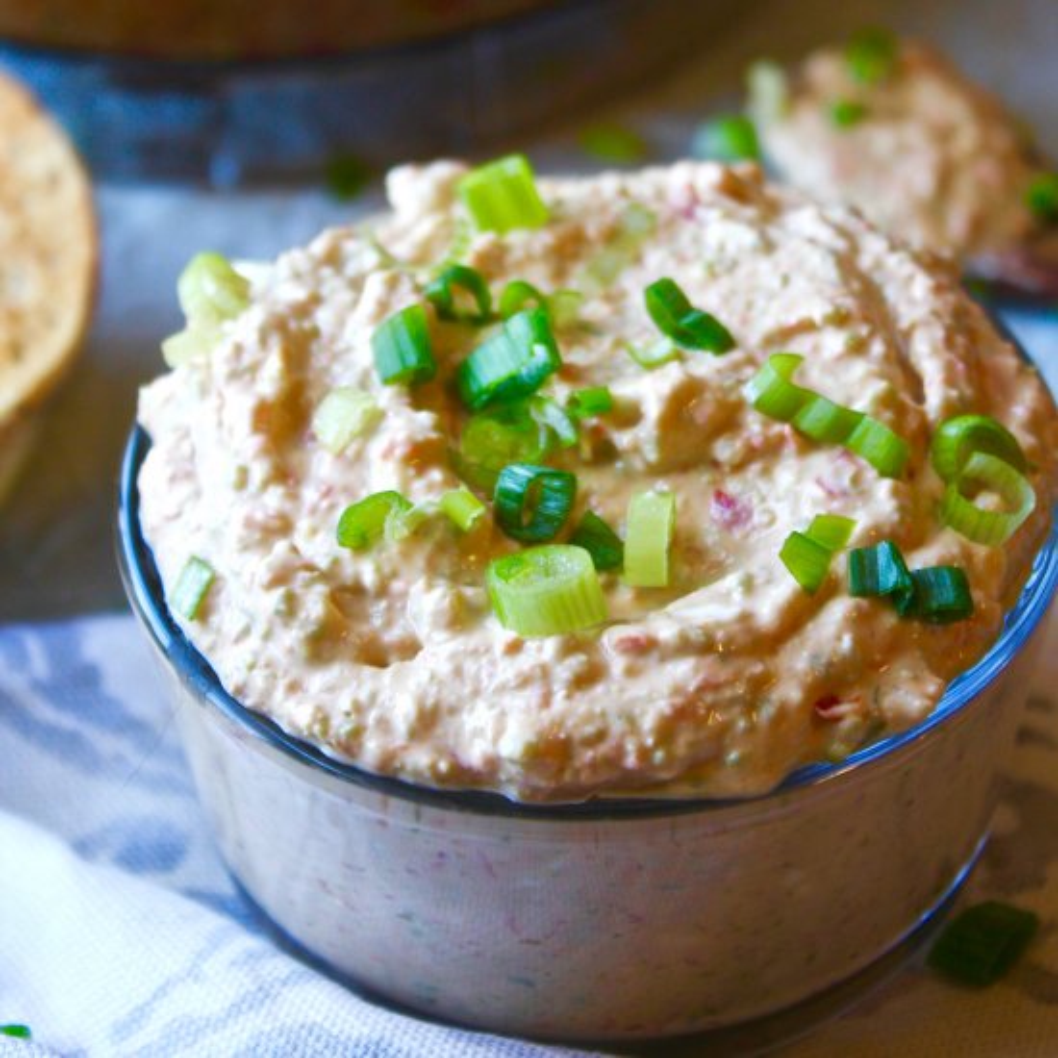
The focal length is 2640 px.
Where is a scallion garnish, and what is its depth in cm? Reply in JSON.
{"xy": [824, 416], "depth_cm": 28.8}
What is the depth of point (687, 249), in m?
0.31
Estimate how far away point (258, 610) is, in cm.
27.8
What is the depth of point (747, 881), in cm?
28.2
